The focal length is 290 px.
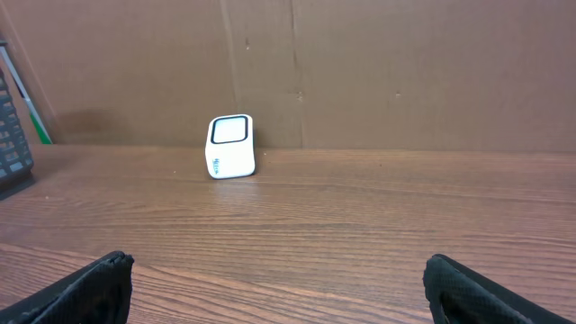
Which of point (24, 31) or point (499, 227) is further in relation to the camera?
point (24, 31)

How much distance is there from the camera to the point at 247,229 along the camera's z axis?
411mm

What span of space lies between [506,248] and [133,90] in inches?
31.72

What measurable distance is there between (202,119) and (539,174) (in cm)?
66.6

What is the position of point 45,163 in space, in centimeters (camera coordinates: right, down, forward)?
(-61.0, 0.7, 73.4)

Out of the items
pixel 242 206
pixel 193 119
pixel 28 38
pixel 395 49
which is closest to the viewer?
pixel 242 206

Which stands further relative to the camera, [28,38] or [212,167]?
[28,38]

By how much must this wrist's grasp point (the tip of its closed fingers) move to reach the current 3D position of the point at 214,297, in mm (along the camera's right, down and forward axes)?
(-76, 112, 218)

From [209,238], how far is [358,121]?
37.2 centimetres

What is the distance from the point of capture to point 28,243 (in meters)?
0.432

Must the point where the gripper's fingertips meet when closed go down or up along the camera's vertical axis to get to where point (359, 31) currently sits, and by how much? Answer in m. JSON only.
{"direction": "up", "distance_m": 0.267}

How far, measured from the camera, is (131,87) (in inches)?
28.85

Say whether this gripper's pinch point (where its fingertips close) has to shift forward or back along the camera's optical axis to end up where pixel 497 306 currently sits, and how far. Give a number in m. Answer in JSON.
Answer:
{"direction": "back", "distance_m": 0.031}

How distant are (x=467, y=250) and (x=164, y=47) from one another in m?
0.682

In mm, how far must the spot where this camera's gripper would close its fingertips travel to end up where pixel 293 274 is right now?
254

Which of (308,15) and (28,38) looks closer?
(308,15)

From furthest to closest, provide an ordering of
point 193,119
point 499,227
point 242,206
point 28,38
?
point 28,38 → point 193,119 → point 242,206 → point 499,227

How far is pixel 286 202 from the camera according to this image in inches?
18.31

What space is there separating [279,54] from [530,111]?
46.4 centimetres

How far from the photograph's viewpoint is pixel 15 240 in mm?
442

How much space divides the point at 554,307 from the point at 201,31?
0.681m

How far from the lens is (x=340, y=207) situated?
0.438 m

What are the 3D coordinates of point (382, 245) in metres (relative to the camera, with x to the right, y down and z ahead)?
(0.118, 0.104, 0.357)

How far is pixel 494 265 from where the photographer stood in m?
0.312

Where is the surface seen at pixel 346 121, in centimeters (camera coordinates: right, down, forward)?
(12.7, -8.0, 60.5)

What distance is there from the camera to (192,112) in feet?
2.331

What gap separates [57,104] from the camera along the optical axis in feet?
2.771
